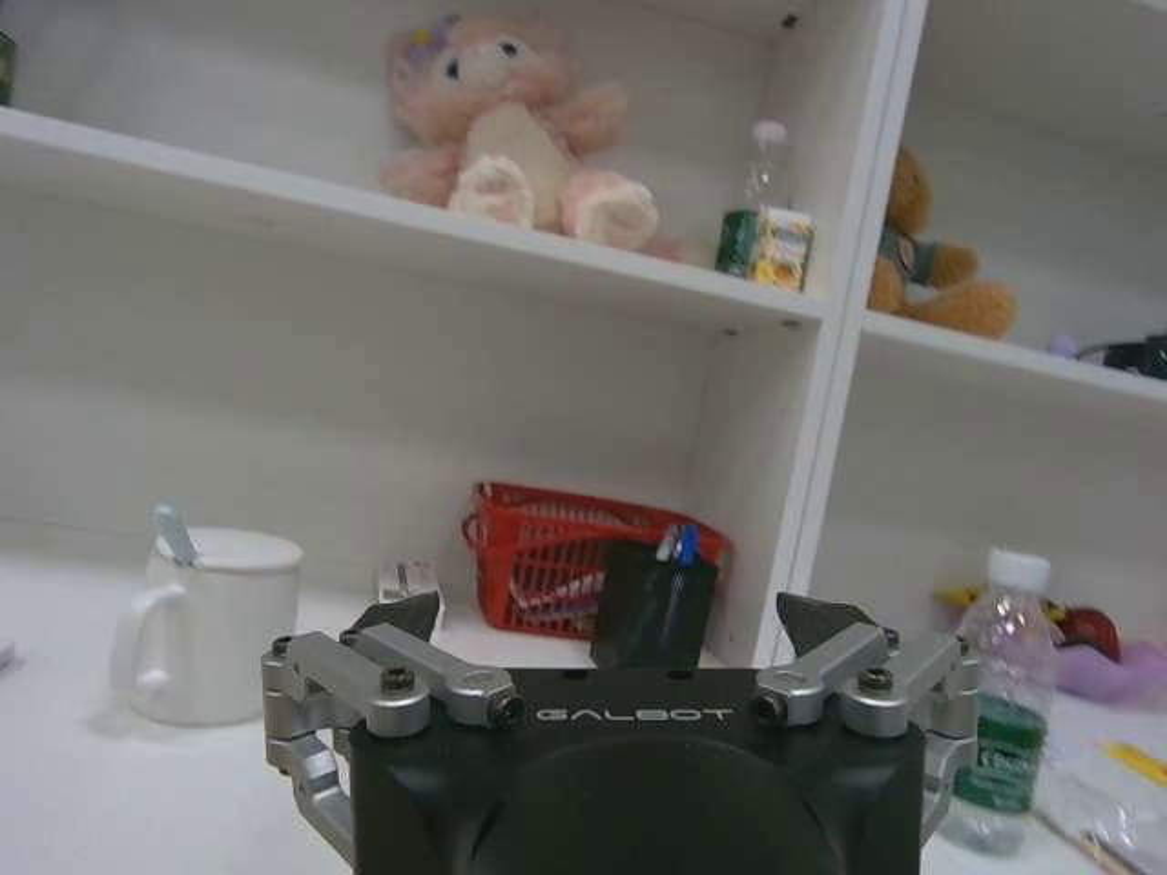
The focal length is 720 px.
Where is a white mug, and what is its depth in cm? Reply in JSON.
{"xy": [212, 615], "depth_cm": 39.8}
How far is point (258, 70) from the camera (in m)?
0.722
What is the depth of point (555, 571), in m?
0.651
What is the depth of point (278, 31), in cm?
72.2
